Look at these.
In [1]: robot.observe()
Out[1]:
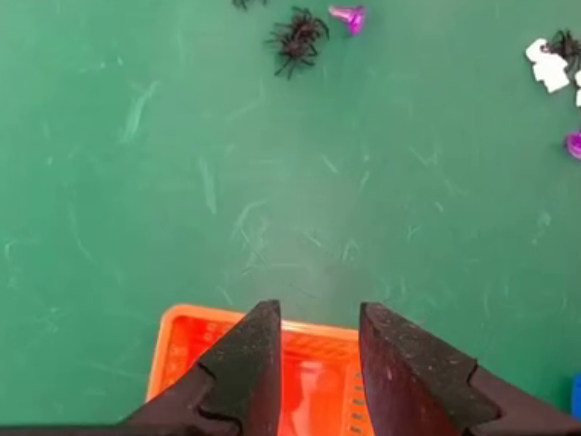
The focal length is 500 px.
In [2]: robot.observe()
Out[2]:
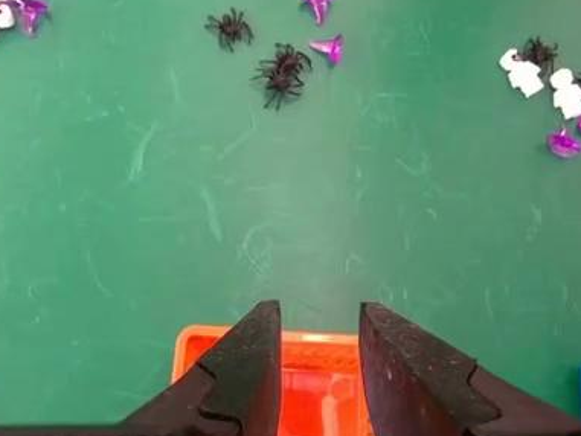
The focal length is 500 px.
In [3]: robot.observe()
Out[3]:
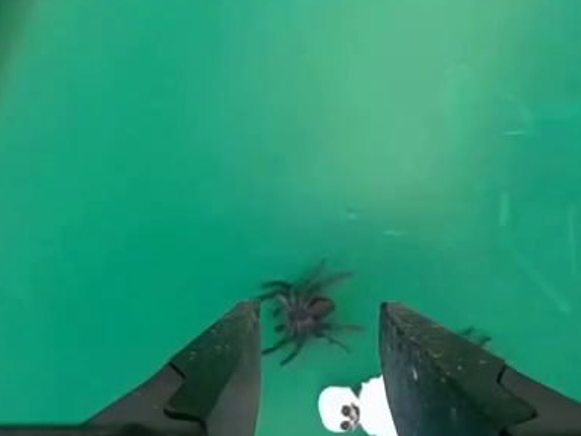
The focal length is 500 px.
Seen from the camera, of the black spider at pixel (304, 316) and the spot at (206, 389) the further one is the black spider at pixel (304, 316).
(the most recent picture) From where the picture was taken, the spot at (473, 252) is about 6.3 in away.
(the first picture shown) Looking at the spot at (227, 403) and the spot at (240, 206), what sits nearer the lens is the spot at (227, 403).
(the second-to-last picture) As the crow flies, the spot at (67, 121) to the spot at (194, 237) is 4.3 in.
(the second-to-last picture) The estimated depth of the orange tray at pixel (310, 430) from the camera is 10.4 in.
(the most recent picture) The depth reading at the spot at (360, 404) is 6.0 in.
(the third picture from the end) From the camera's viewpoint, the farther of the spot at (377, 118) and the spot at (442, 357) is the spot at (377, 118).
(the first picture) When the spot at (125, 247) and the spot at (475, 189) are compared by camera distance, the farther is the spot at (475, 189).
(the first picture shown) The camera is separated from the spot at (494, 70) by 13.2 in.
